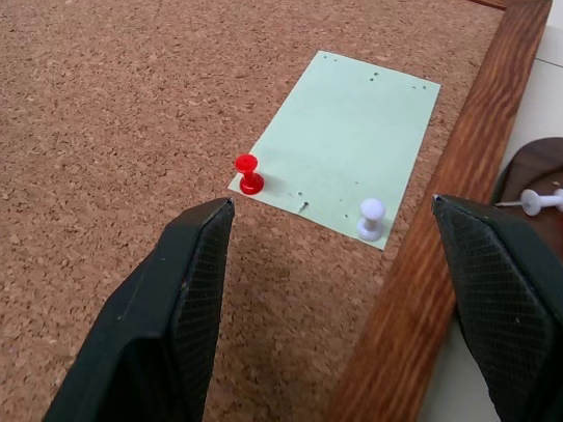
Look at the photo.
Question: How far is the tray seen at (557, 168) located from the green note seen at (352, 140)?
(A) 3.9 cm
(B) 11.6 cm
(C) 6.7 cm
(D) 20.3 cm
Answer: (C) 6.7 cm

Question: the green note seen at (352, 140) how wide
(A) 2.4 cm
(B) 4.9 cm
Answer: (B) 4.9 cm

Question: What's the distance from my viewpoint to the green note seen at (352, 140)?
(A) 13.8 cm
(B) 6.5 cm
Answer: (A) 13.8 cm

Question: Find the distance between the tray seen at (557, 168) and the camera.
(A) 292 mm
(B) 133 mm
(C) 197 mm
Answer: (B) 133 mm

